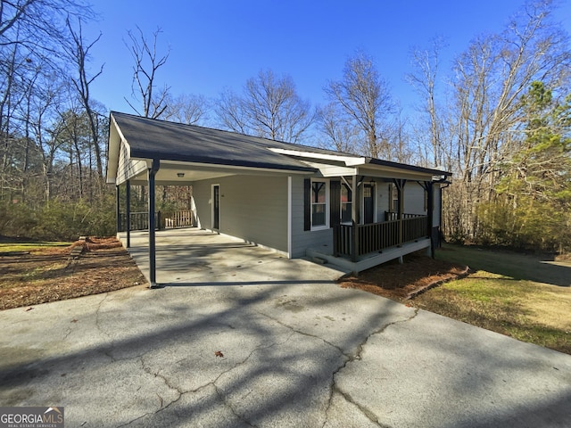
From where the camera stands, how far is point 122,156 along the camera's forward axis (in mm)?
8250

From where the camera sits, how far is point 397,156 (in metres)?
20.4

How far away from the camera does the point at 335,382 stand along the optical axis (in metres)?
2.46

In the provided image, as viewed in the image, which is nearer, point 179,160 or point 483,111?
point 179,160

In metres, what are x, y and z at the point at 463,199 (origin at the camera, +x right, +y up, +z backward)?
(9.24, 0.76, -13.95)

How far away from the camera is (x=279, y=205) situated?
7477 mm

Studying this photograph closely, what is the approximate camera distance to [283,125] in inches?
966

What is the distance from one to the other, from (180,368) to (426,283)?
5672 millimetres

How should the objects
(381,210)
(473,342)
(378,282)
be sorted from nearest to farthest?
(473,342) < (378,282) < (381,210)

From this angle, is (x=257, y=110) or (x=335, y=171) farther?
(x=257, y=110)

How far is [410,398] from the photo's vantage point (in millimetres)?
2281

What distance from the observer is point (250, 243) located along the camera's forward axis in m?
8.95

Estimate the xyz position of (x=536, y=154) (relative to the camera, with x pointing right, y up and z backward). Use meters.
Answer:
(11.66, 2.76, -12.48)

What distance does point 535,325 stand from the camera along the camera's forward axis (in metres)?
4.16

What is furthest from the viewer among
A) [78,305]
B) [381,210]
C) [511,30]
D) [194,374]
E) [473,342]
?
[511,30]

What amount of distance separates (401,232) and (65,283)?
8179mm

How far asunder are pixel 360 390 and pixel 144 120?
26.9ft

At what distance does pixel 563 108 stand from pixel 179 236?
18.2 m

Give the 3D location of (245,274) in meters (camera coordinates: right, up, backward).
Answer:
(-0.86, -1.30, -5.80)

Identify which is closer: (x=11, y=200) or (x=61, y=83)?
(x=11, y=200)

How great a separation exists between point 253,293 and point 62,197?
15.6 meters

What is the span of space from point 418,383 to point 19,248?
11.1 m

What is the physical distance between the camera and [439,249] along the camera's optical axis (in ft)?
39.5
